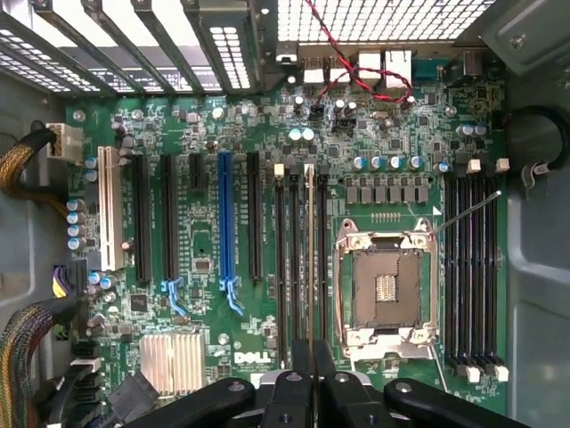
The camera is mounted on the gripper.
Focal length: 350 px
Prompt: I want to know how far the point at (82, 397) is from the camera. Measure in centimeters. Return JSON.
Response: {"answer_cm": 25.2}

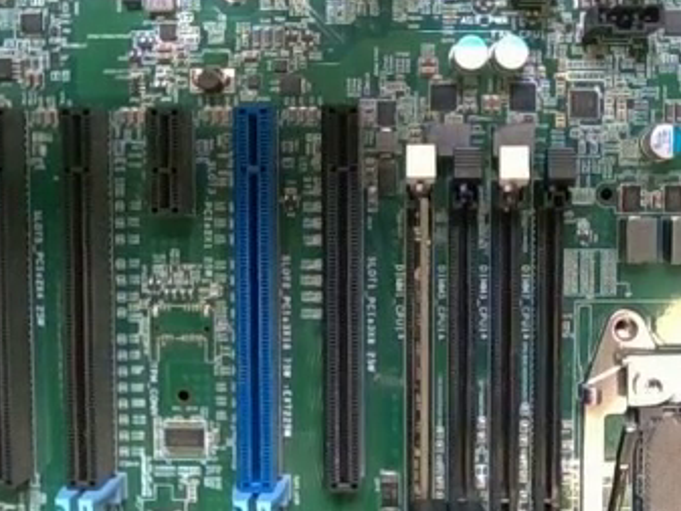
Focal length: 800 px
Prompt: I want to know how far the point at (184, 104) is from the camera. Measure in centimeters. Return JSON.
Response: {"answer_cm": 19.5}

